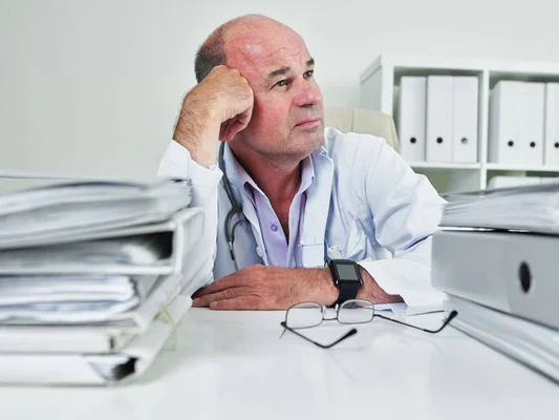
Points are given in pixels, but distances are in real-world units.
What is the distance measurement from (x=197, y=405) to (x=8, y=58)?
8.23 ft

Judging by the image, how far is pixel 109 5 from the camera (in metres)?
2.40

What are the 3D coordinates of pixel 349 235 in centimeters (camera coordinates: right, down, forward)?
(21, 8, 151)

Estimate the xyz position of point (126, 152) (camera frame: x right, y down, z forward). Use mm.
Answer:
(-727, -271, 2437)

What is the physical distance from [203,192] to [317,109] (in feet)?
2.88

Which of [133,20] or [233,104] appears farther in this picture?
[133,20]

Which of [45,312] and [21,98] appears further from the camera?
[21,98]

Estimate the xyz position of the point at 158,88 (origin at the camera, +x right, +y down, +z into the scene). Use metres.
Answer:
(-0.57, -0.58, 2.43)

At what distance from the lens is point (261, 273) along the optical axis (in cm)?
97

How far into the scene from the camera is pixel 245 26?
1.51m

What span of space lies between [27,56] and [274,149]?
5.17ft

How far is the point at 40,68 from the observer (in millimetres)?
2409

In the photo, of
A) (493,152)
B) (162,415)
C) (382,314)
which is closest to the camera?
(162,415)

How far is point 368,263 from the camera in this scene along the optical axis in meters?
0.99

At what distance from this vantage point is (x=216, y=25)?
7.94 feet

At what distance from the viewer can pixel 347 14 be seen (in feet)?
8.12

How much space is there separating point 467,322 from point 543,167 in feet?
6.27

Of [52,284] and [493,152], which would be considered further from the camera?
[493,152]

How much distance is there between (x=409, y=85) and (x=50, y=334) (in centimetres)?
204

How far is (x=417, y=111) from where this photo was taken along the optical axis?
220 cm

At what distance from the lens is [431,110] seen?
2.18 m

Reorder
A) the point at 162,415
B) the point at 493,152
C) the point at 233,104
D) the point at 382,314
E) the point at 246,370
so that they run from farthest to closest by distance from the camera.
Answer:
the point at 493,152 → the point at 233,104 → the point at 382,314 → the point at 246,370 → the point at 162,415

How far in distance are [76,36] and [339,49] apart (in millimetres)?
1246
